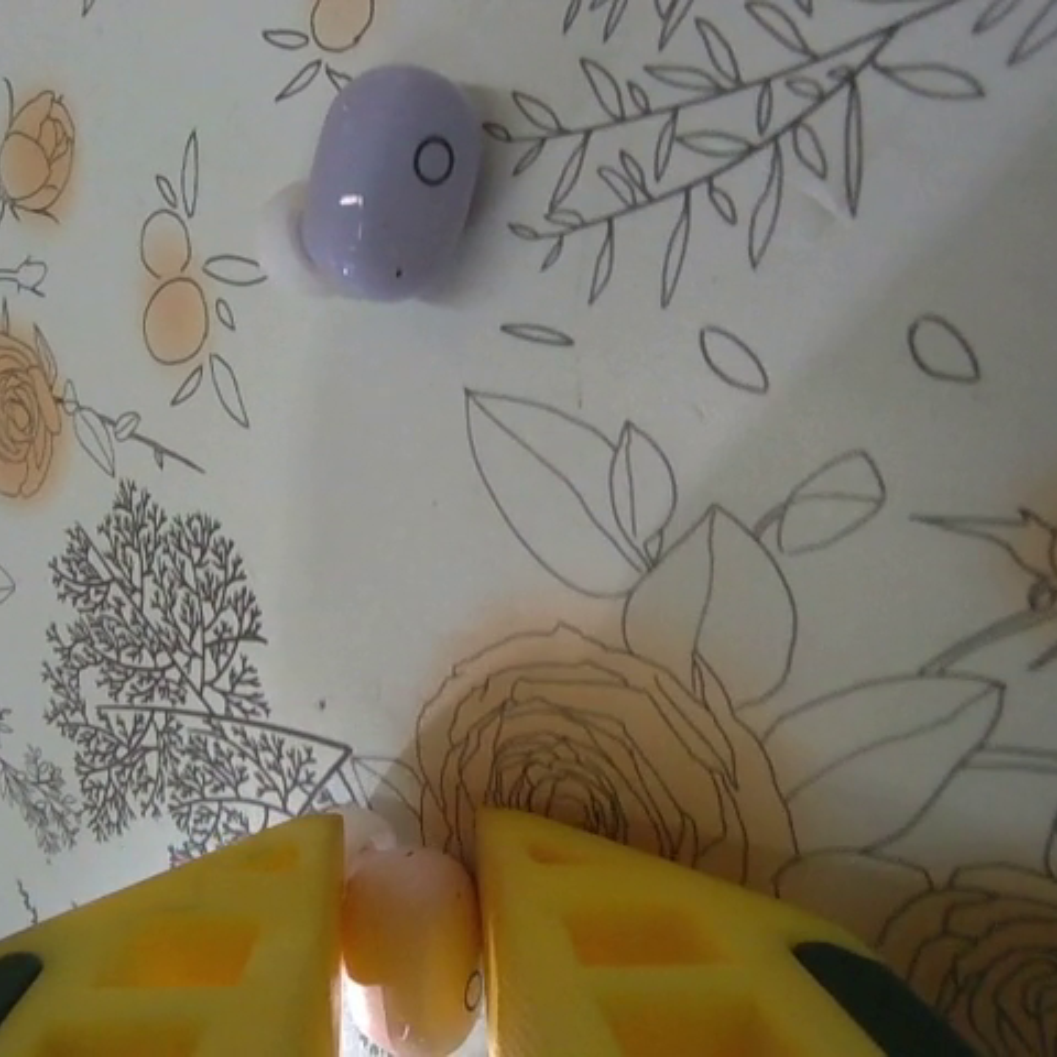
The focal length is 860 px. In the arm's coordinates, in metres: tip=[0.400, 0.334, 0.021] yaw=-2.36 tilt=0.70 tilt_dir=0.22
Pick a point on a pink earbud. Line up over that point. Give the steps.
Pink earbud: pixel (408, 965)
Where the gripper would land: (413, 855)
Error right in the image ≈ 0.004 m
Error up in the image ≈ -0.009 m
Image right, in the arm's axes = (cos(yaw), sin(yaw)) = (cos(-2.36), sin(-2.36)) = (-0.710, -0.704)
Image up, in the arm's axes = (-sin(yaw), cos(yaw)) = (0.704, -0.710)
Move = error right × image right + error up × image up = 0.004 × (-0.710, -0.704) + (-0.009) × (0.704, -0.710) = (-0.009, 0.004) m
Goal = tip + move = (0.400, 0.334) + (-0.009, 0.004) = (0.391, 0.338) m
Distance to move = √((-0.009)² + 0.004²) = 0.010 m
Lined up to begin with (within 0.02 m)? 0.010 < 0.02, so yes
